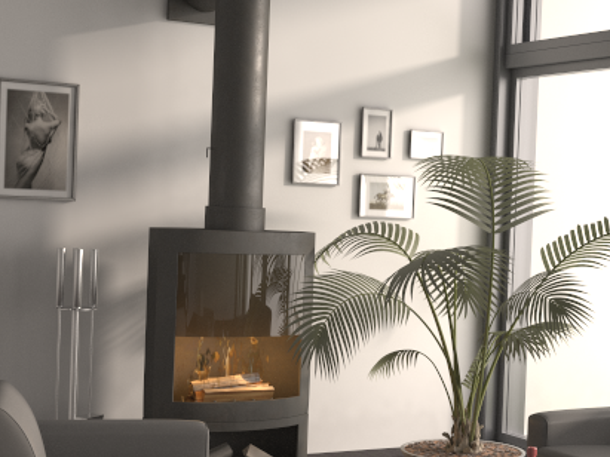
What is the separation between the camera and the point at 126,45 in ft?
22.1

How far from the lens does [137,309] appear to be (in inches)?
269

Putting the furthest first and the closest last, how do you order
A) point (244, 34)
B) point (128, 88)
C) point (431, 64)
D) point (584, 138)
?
point (584, 138) > point (431, 64) > point (128, 88) > point (244, 34)

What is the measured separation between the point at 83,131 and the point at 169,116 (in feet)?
1.50

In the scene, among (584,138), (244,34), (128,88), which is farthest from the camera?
(584,138)

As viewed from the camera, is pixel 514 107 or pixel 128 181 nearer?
pixel 128 181

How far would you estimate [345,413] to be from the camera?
24.2ft

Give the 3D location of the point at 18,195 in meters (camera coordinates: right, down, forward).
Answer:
(-1.38, -0.16, 6.53)

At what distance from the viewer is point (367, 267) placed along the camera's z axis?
741 centimetres

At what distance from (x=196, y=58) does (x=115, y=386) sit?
1.74 m

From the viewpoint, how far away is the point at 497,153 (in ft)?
25.1

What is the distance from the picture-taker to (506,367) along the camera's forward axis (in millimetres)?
7670

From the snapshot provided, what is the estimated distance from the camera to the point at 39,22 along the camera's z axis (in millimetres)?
6555

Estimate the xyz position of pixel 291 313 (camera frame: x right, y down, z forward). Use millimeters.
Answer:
(-61, 416, 6443)

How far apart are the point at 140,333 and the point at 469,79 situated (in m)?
2.44

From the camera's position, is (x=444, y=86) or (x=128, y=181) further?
(x=444, y=86)

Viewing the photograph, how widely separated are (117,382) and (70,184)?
103cm

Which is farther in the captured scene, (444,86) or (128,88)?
(444,86)

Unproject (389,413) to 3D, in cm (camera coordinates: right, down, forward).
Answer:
(49, 106, 750)

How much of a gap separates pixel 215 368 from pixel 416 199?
164cm

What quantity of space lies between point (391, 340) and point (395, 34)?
5.70ft

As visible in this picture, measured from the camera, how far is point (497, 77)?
766 centimetres

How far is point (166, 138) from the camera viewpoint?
6.86 meters
